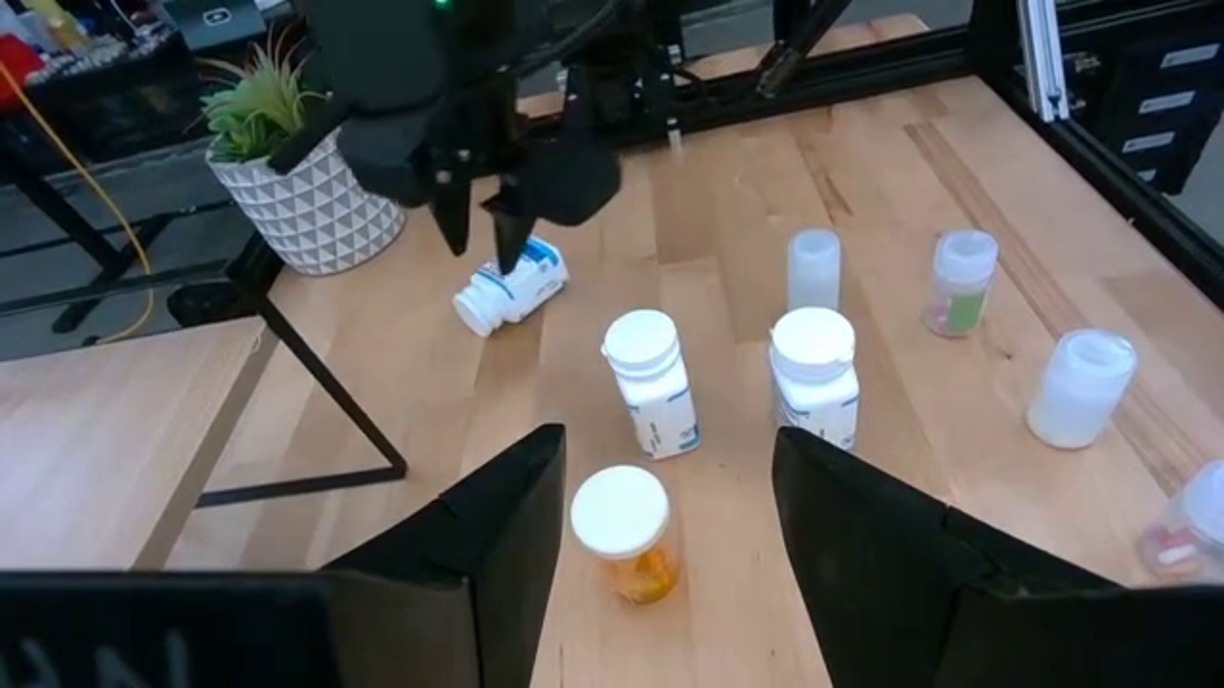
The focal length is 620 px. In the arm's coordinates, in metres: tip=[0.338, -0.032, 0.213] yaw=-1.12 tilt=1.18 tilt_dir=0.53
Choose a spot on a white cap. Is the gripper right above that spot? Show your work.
White cap: pixel (622, 532)
Spot straight below the gripper: below the picture
Offset right in the picture: about -0.039 m
Offset up in the picture: about 0.082 m
Picture right, in the arm's axes = (cos(yaw), sin(yaw)) = (cos(-1.12), sin(-1.12)) = (0.436, -0.900)
Picture up, in the arm's axes = (-sin(yaw), cos(yaw)) = (0.900, 0.436)
Move = offset right * picture right + offset up * picture up = -0.039 * (0.436, -0.900) + 0.082 * (0.900, 0.436) = (0.057, 0.071) m
New position = tip + move = (0.338, -0.032) + (0.057, 0.071) = (0.395, 0.039) m
Length of the move = sqrt(0.057^2 + 0.071^2) = 0.091 m
Lined up (within 0.02 m)? 0.091 >= 0.02, so no
